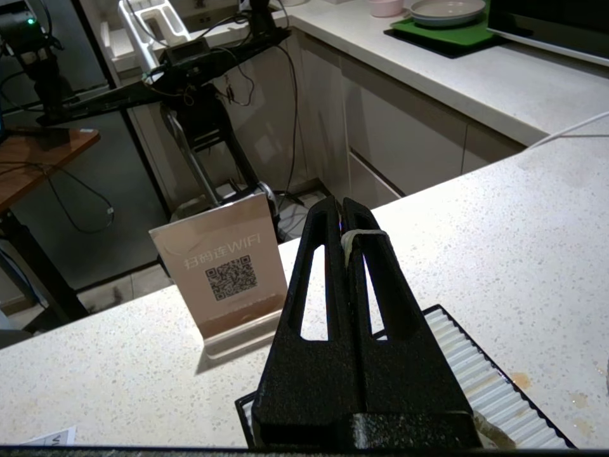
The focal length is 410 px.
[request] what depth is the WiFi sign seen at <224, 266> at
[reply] The photo places the WiFi sign seen at <224, 266> at a depth of 39 cm.
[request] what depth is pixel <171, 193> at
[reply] The photo places pixel <171, 193> at a depth of 168 cm.
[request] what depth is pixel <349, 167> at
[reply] The photo places pixel <349, 167> at a depth of 156 cm.
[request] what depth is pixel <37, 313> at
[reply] The photo places pixel <37, 313> at a depth of 165 cm.
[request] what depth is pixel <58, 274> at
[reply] The photo places pixel <58, 274> at a depth of 121 cm.
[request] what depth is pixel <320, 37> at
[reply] The photo places pixel <320, 37> at a depth of 133 cm.
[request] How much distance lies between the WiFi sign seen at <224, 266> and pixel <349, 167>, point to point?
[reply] The estimated distance from pixel <349, 167> to the WiFi sign seen at <224, 266> is 122 cm.
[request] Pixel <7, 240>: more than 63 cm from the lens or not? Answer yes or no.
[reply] yes
